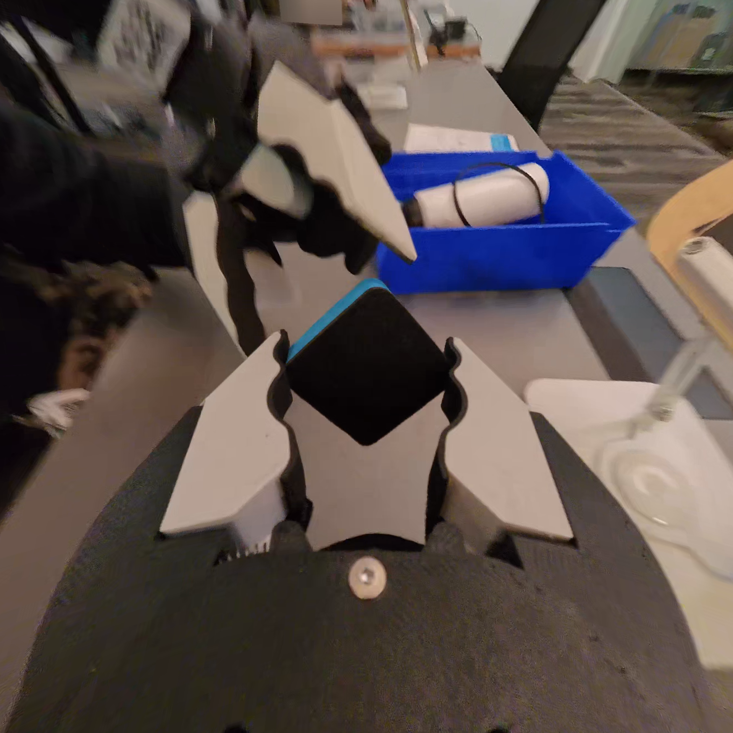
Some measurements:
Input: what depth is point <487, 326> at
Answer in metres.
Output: Maybe 0.392 metres.
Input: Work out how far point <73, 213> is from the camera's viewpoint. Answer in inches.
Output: Around 12.1 inches.
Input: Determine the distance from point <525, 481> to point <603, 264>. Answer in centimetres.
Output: About 54.8 centimetres, straight-line.
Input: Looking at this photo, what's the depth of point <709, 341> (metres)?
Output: 0.216 metres or so.
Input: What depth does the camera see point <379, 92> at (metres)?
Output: 0.991 metres or so.
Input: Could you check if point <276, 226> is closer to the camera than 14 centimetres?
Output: no
